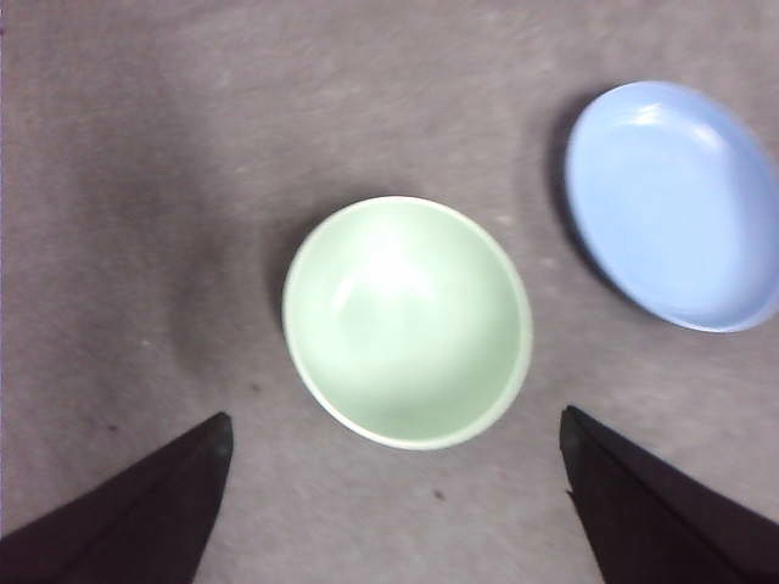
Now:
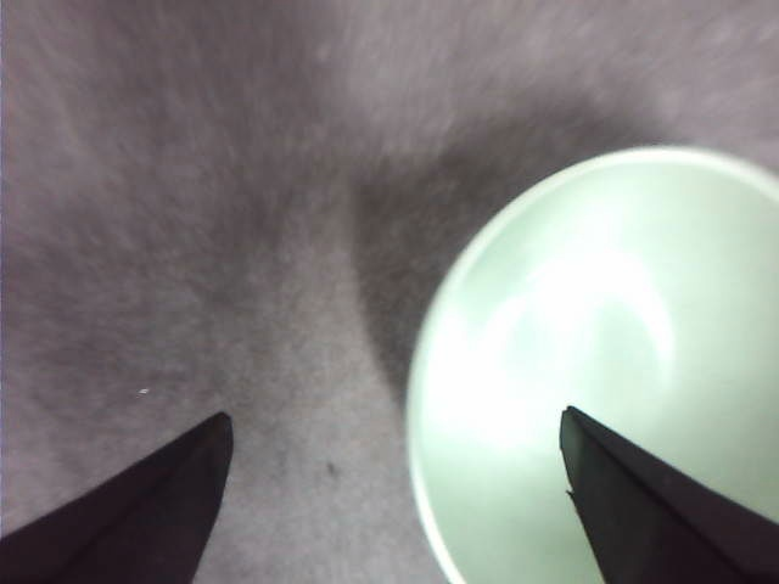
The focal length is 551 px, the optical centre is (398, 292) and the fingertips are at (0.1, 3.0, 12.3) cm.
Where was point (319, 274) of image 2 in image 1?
[243, 278]
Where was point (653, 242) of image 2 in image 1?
[417, 250]
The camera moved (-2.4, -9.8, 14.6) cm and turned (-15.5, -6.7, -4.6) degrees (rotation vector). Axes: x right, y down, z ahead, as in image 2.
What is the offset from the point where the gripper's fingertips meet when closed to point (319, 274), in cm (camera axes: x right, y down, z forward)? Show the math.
In image 1: (243, 278)
Lens distortion: small
Corrected for the turn = (243, 278) rotated by (15.5, 6.7, 4.6) degrees = (313, 116)
Disparity in y = 116 − 274 = -158 px
Pixels from centre = 116 − 292 = -176 px
Depth = (focal length × move down − pixels from centre × move ahead) ÷ disparity = (551 × (-9.8) − (-176) × 14.6) ÷ (-158) = (-5399.8 − (-2569.6)) ÷ (-158) = -2830.2 ÷ (-158) = 17.9 cm
Right of the camera = (x − centre x) × depth ÷ focal length = (319 − 398) × 17.9 ÷ 551 = -2.6 cm
Down from the camera = (y − centre y) × depth ÷ focal length = (274 − 292) × 17.9 ÷ 551 = -0.6 cm
Offset = (right, down, depth) − fingertips = (-2.6, -0.6, 17.9) − (0.1, 3.0, 12.3) = (-2.7, -3.6, 5.6) cm
If I closed now, would that point be between the fingertips? no
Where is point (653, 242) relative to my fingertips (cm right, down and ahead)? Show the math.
In image 1: (417, 250)
Lens distortion: small
Corrected for the turn = (417, 250) rotated by (15.5, 6.7, 4.6) degrees = (495, 96)
Disparity in x = 495 − 653 = -158 px
Pixels from centre = 495 − 398 = 97 px
Depth = (focal length × move right − pixels from centre × move ahead) ÷ disparity = (551 × (-2.4) − 97 × 14.6) ÷ (-158) = (-1322.4 − 1416.2) ÷ (-158) = -2738.6 ÷ (-158) = 17.3 cm
Right of the camera = (x − centre x) × depth ÷ focal length = (653 − 398) × 17.3 ÷ 551 = 8.0 cm
Down from the camera = (y − centre y) × depth ÷ focal length = (242 − 292) × 17.3 ÷ 551 = -1.6 cm
Offset = (right, down, depth) − fingertips = (8.0, -1.6, 17.3) − (0.1, 3.0, 12.3) = (7.9, -4.6, 5.0) cm
If I closed now, would that point be between the fingertips? no
